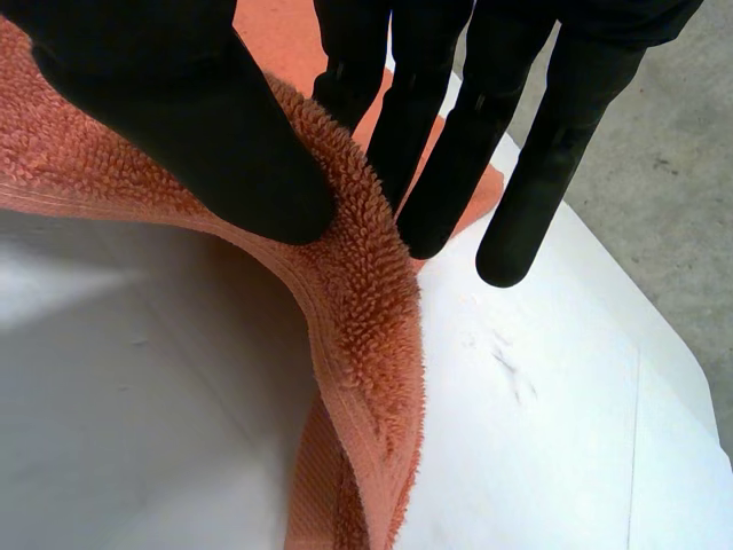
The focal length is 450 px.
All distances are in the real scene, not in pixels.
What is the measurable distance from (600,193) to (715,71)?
0.16m

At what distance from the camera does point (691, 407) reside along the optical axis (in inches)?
17.11

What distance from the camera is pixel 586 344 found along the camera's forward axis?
0.36 m

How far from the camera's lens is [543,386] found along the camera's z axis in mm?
277

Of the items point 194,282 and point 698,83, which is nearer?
point 194,282

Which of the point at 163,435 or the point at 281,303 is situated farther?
the point at 281,303

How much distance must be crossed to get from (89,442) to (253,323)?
66mm

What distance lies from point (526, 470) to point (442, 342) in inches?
2.92

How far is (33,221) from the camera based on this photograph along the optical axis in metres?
0.14

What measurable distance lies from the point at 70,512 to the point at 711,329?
66.2 centimetres

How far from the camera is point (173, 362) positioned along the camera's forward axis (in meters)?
0.14

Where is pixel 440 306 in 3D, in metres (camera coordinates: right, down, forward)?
(0.044, 0.020, 0.255)

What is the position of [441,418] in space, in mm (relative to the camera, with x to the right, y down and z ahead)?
(36, 67, 205)

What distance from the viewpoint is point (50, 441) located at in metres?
0.11

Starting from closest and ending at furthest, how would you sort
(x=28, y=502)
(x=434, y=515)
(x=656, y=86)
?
(x=28, y=502) → (x=434, y=515) → (x=656, y=86)

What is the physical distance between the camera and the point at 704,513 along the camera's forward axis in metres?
0.32

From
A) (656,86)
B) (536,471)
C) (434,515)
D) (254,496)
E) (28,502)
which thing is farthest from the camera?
(656,86)

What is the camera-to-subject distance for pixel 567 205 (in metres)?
0.58

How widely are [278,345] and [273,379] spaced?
15 mm

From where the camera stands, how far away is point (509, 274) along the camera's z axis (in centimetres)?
13.4

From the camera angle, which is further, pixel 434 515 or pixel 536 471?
pixel 536 471

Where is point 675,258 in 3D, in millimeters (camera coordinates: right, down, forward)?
(378, -16, 540)

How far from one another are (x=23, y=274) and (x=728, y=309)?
0.67m
